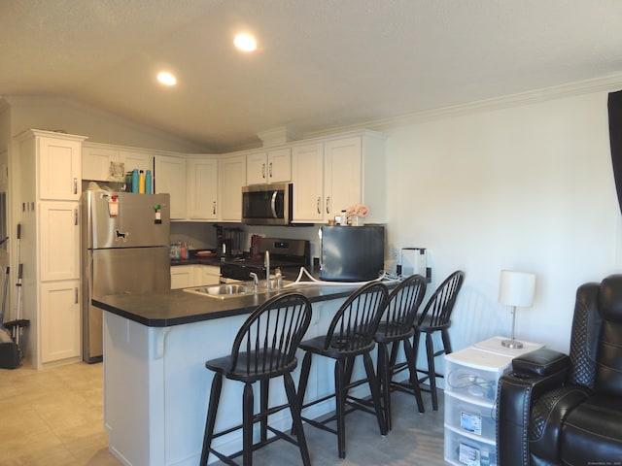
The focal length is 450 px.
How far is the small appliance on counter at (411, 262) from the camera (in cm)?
373.4
